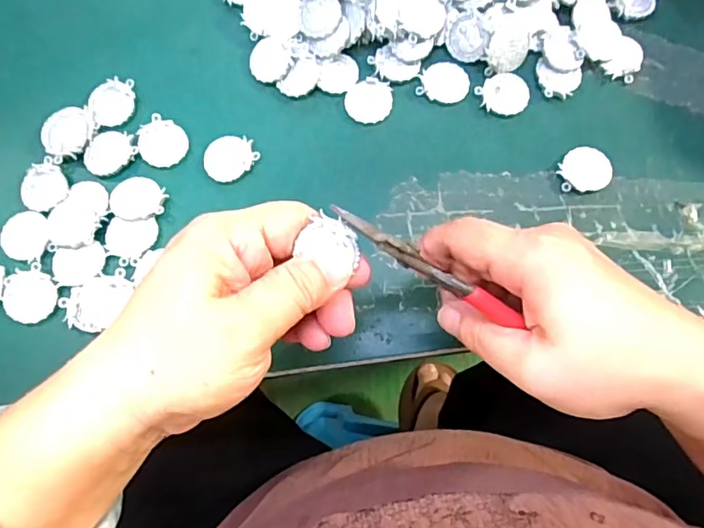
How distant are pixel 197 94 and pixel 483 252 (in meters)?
0.209

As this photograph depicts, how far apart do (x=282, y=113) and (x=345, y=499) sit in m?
0.227

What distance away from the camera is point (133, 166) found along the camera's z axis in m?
0.318

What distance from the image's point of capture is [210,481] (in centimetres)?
46.9

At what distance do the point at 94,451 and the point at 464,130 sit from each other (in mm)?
252

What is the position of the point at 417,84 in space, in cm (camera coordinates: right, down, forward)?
(4.0, -10.9, 32.6)

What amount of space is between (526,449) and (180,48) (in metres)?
0.348

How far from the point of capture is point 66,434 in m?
0.183

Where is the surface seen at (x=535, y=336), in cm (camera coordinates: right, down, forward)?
(7.3, 2.9, 21.0)

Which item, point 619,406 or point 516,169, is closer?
point 619,406

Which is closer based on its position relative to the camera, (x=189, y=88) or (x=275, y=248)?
(x=275, y=248)

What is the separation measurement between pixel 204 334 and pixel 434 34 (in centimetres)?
23.7

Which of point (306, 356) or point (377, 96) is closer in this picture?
point (306, 356)

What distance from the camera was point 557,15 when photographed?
329 mm

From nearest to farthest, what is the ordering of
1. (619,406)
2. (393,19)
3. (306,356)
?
(619,406) < (306,356) < (393,19)

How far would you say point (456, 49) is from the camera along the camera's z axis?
0.328 metres

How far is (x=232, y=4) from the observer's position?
0.344 metres

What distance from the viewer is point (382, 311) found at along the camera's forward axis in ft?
0.965

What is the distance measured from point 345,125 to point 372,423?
588 mm

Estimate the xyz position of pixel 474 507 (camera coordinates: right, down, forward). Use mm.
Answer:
(52, 104, 226)

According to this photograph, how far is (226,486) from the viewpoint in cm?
47.3

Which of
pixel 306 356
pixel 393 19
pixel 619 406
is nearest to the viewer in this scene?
pixel 619 406

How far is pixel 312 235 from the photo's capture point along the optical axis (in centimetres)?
21.8
